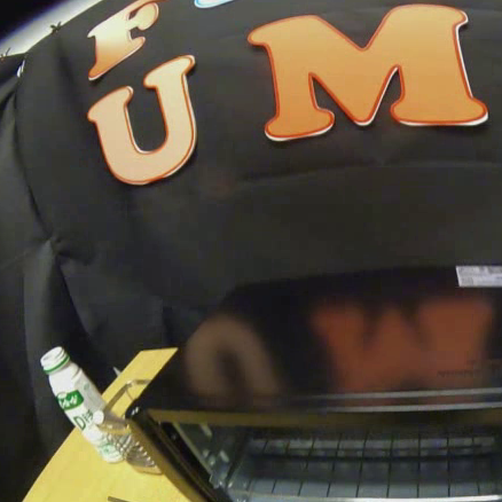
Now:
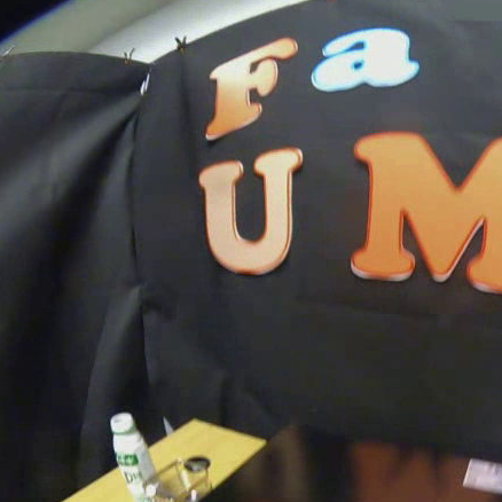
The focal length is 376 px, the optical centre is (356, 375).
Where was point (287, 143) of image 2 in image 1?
[176, 55]
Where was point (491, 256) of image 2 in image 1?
[412, 95]
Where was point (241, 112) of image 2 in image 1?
[123, 48]
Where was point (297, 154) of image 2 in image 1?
[188, 58]
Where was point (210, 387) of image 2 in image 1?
[150, 316]
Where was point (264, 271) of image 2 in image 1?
[173, 170]
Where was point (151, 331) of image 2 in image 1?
[74, 282]
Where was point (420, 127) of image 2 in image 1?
[314, 10]
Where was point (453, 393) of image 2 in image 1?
[409, 243]
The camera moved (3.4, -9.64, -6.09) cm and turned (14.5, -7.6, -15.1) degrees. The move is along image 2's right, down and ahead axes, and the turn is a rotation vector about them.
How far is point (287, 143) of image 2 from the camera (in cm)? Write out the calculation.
Same point in image 1: (176, 55)
Lens distortion: too large to triangulate
Depth by eye ≈ 61.2 cm
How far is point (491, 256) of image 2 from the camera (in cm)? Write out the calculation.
Same point in image 1: (412, 95)
Lens distortion: too large to triangulate
Depth by eye ≈ 54.8 cm
